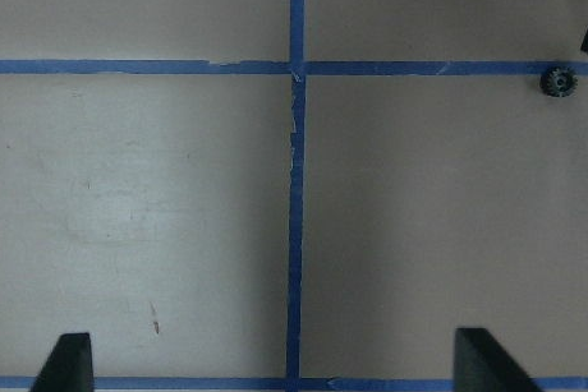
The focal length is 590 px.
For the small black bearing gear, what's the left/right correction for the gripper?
Right 222 mm
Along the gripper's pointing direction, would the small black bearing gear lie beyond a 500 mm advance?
No
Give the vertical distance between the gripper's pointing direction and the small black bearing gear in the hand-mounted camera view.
Up 62 mm
